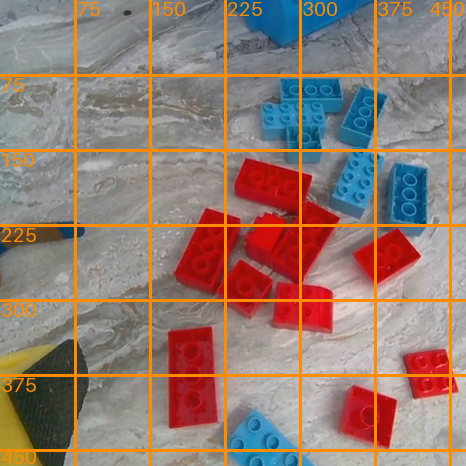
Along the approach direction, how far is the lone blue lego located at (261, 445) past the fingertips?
10.9 cm
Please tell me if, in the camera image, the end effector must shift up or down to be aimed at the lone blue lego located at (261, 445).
down
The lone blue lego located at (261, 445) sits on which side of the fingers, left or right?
left
